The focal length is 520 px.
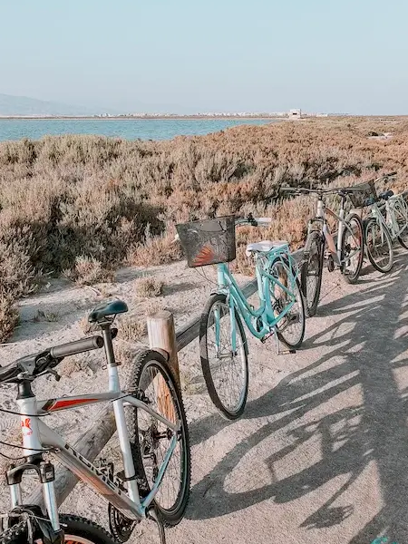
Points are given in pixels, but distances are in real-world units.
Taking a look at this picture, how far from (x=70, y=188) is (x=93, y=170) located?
9.88 ft

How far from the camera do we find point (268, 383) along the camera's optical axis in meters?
4.57

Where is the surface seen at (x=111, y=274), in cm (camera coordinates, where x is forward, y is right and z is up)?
(763, -137, -4)

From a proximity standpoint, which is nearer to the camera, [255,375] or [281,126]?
[255,375]

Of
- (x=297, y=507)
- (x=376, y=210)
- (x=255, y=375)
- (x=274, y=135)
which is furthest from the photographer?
(x=274, y=135)

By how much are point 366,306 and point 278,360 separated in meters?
2.01

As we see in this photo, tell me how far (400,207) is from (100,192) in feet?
18.9

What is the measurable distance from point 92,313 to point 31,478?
188cm

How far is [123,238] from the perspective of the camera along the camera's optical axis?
9.03 m

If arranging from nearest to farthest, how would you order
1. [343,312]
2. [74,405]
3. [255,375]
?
[74,405] < [255,375] < [343,312]

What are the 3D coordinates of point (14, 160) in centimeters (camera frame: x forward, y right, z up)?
(1654, -606, 358)

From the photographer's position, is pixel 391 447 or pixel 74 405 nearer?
pixel 74 405

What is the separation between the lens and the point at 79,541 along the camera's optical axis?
1657 millimetres

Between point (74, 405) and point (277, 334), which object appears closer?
point (74, 405)

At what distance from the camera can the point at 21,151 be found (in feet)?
54.9

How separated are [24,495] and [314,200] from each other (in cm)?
1019

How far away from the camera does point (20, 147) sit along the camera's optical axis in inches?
670

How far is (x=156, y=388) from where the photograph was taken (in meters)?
3.18

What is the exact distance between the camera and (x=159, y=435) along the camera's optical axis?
2.85 m

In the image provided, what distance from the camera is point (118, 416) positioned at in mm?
2227

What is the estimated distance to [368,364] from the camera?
4.88 meters

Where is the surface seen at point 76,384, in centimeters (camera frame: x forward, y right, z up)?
(458, -114, -101)

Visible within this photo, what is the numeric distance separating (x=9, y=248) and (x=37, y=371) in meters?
6.17
